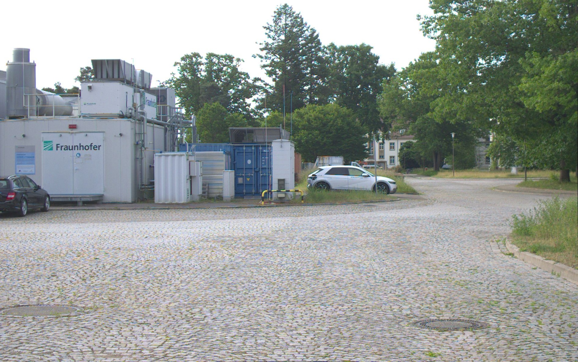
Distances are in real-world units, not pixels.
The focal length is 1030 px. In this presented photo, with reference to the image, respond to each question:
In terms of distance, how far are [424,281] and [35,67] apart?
105ft

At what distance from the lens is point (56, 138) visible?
141 ft

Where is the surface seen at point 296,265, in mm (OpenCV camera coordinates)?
(159, 1409, 16572)

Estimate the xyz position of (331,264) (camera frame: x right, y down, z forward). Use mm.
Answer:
(729, 1407, 16892)

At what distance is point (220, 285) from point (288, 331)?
4079 millimetres

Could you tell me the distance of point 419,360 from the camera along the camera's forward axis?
8.35 metres

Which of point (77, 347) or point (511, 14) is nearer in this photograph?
point (77, 347)

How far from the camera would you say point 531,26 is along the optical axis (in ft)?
195

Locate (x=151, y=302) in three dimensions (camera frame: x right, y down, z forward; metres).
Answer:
(-1.59, 1.45, 12.10)

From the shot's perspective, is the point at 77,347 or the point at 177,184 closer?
the point at 77,347

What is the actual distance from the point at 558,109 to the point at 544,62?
2690 mm

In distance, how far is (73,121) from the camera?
42.9m

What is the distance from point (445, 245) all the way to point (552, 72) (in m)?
38.1

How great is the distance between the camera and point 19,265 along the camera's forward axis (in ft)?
52.9

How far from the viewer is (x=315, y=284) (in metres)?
13.9

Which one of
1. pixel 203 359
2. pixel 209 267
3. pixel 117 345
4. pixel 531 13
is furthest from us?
pixel 531 13

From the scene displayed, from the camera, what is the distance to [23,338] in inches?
365

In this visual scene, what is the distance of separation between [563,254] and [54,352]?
11372mm

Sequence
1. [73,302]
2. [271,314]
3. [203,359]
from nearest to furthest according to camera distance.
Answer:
[203,359]
[271,314]
[73,302]

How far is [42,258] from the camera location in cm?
1715

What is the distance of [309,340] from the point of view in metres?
9.35

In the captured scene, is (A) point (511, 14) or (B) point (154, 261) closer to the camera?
(B) point (154, 261)

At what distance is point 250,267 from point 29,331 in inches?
270
